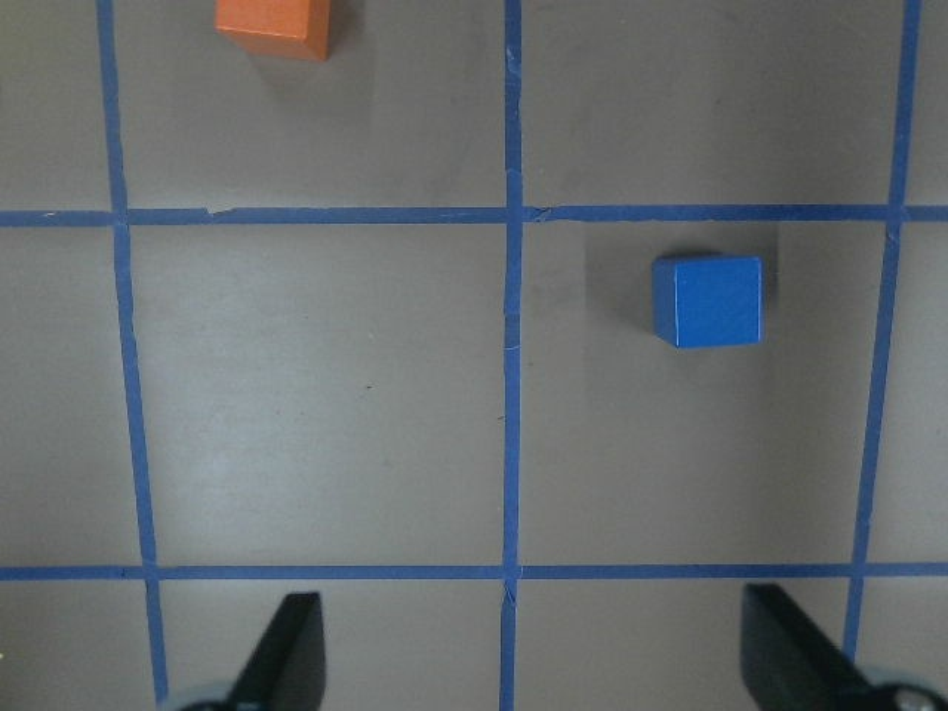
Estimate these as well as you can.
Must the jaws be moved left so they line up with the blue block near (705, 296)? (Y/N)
N

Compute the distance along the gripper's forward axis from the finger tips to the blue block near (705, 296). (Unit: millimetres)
~234 millimetres

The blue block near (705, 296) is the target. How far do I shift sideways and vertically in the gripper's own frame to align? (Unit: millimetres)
right: 116 millimetres, up: 70 millimetres

